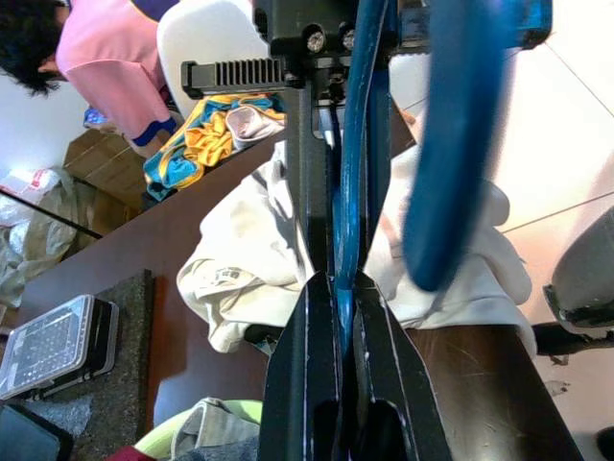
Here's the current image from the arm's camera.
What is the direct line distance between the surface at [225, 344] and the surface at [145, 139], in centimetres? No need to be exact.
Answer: Approx. 85 cm.
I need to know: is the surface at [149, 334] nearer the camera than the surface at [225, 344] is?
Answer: No.
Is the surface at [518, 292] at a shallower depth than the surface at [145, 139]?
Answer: Yes.
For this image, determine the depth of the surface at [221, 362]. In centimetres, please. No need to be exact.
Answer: Approx. 42 cm.
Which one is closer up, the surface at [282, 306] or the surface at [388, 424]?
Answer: The surface at [388, 424].
